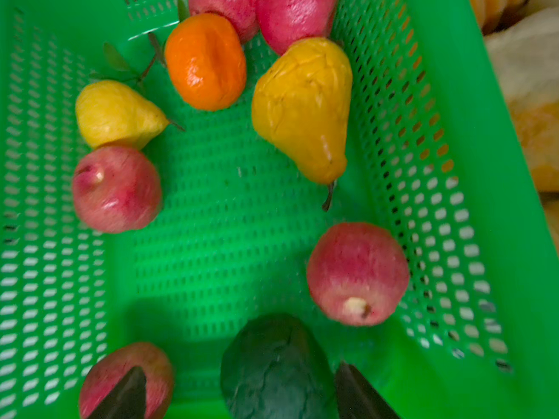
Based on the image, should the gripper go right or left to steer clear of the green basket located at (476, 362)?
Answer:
Left.
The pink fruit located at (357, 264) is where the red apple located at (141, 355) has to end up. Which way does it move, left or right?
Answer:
Right.
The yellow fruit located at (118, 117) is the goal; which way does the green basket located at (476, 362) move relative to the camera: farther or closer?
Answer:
Farther.
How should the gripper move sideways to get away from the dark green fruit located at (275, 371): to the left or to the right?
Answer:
Left.
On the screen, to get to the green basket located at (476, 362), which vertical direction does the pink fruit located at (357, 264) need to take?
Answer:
Down.
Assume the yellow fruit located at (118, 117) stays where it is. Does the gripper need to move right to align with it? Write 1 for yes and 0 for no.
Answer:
0
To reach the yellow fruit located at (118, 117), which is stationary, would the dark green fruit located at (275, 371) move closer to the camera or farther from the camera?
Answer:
Farther.
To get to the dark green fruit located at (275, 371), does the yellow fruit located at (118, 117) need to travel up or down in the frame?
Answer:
Down.
